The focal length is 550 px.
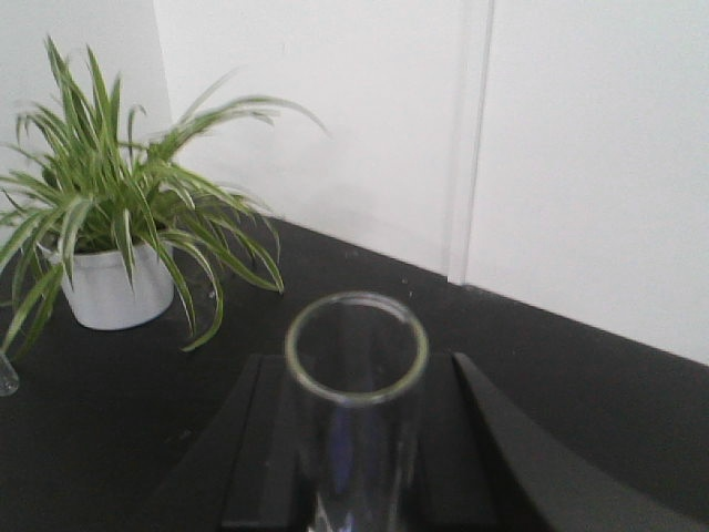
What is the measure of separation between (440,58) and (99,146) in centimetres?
48.4

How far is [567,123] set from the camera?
712 mm

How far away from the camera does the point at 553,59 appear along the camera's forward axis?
0.69m

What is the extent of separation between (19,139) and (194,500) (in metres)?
1.02

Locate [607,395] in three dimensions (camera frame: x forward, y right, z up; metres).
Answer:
(0.663, 0.306, -0.176)

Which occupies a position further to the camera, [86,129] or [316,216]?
[316,216]

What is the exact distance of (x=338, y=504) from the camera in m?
0.09

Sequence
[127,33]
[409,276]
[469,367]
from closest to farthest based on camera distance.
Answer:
[469,367]
[409,276]
[127,33]

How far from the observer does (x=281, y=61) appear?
3.166 feet

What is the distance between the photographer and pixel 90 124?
73.9 cm

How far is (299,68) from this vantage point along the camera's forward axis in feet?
3.11

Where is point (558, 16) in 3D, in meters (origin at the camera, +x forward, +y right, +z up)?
(0.671, 0.250, 0.284)

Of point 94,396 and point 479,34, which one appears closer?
point 94,396

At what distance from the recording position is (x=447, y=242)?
2.935 ft

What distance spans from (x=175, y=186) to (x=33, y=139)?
52.2 cm

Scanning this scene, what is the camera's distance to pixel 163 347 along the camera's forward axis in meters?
0.74

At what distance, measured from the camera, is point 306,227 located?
1086 mm

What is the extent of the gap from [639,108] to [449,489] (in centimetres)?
69.1

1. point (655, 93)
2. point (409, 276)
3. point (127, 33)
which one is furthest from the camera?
point (127, 33)

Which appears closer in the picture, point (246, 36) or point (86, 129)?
point (86, 129)

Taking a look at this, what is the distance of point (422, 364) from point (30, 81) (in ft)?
3.63

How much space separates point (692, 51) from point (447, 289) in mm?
454

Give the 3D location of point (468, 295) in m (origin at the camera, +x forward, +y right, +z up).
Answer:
(0.863, 0.181, -0.074)
